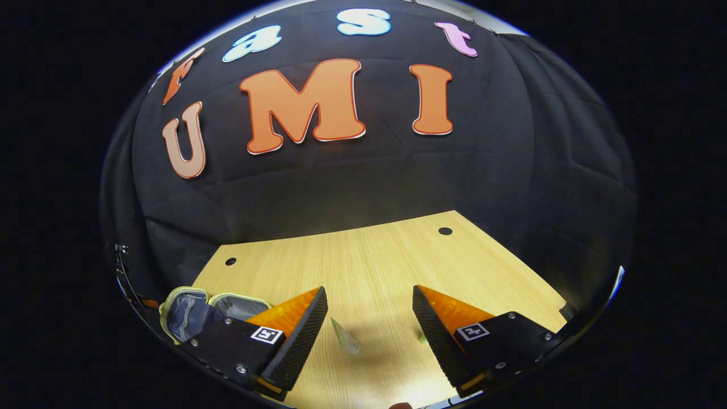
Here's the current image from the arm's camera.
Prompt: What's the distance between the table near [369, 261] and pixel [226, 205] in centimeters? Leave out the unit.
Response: 57.4

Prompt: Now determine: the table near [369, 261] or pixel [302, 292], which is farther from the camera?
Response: table near [369, 261]

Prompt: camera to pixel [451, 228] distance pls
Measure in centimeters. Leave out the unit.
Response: 64.5

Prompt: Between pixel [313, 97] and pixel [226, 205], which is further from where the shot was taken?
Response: pixel [226, 205]

